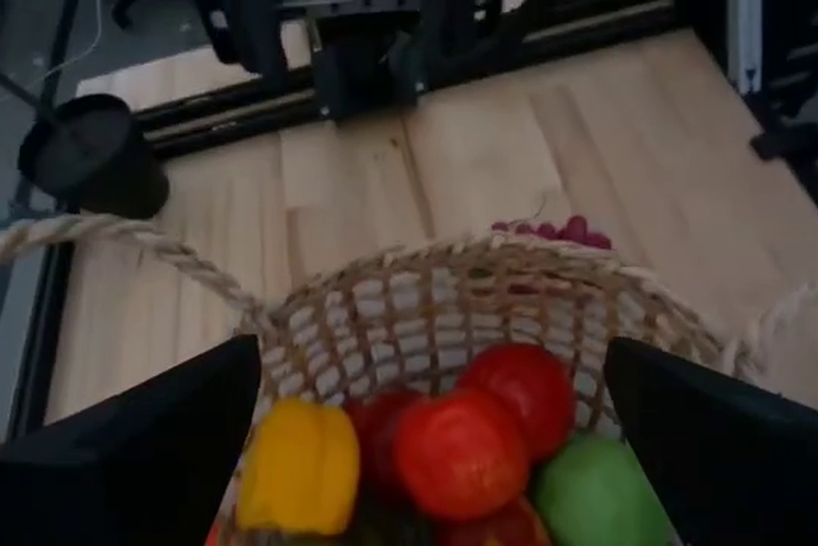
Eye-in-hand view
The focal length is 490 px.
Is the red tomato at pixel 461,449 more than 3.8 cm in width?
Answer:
yes
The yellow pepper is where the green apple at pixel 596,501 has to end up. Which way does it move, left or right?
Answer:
left
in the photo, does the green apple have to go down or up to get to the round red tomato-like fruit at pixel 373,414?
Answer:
up
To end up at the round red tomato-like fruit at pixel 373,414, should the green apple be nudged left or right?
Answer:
left
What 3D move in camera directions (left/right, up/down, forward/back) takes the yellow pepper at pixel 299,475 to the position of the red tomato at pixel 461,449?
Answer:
8.7 cm to the right, 1.8 cm up and 1.2 cm back
